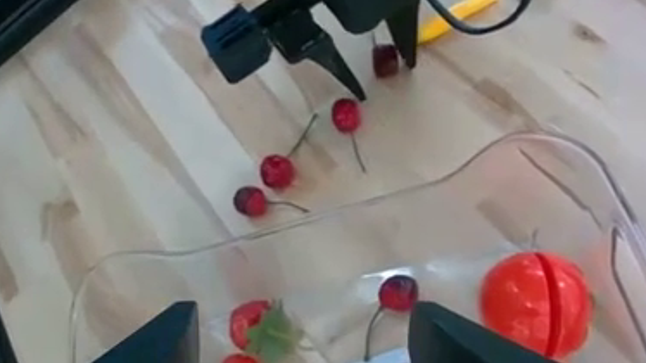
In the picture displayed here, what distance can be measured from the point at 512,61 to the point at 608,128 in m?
0.075

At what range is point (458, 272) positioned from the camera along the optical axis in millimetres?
337

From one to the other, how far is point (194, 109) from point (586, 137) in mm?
276

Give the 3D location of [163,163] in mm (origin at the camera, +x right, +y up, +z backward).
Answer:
(-125, 14, -430)

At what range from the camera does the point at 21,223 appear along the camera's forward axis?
444 mm

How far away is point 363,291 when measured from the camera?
346 mm

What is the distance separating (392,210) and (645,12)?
0.198 m

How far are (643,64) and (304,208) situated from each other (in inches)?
8.77

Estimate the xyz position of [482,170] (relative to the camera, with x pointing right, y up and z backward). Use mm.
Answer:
(97, 6, -362)

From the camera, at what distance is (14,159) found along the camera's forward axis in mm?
479

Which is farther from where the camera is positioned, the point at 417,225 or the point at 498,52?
the point at 498,52

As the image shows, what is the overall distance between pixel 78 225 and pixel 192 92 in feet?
0.459

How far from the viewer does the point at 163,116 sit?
0.451 meters

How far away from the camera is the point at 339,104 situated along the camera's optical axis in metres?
0.393

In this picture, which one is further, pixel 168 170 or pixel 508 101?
pixel 168 170

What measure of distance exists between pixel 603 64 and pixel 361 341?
0.226 meters

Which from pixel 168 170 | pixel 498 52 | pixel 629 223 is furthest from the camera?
pixel 168 170

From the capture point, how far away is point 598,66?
1.220 feet

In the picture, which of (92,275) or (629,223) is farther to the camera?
(92,275)

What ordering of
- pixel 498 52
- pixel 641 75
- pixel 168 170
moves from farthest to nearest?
1. pixel 168 170
2. pixel 498 52
3. pixel 641 75

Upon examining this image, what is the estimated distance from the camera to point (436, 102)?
1.283 feet

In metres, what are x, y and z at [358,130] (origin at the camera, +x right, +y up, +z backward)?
(0.023, 0.034, -0.397)

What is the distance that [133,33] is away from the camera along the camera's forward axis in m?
0.505
